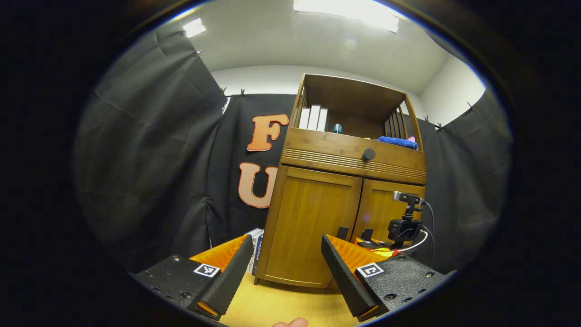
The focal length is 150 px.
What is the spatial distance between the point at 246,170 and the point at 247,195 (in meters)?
0.185

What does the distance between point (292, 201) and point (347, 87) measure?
2.497ft

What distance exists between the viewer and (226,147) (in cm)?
96.0

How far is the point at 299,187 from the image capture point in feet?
1.505

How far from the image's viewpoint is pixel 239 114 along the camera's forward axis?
1.052 metres

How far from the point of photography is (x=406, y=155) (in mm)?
425

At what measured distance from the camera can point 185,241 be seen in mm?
604

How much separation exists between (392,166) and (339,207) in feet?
0.844

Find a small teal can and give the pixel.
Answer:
(337, 128)

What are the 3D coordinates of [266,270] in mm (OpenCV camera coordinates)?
(-90, 470, 419)

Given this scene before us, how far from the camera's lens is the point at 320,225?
0.423 m

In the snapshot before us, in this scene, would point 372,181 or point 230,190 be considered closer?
point 372,181

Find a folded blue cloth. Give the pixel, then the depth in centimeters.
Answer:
[398, 142], 47.0 centimeters

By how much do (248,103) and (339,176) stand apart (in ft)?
3.353

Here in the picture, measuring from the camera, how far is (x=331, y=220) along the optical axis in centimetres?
42.0

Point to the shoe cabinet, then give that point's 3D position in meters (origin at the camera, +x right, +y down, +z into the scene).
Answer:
[345, 218], at (0.178, 0.194, 0.414)

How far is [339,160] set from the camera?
461mm

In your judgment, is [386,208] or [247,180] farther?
[247,180]

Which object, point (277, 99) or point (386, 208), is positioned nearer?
point (386, 208)

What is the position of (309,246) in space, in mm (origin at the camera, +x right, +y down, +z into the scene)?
(65, 311, 412)

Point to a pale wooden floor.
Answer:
(272, 309)

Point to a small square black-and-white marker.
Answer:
(206,270)
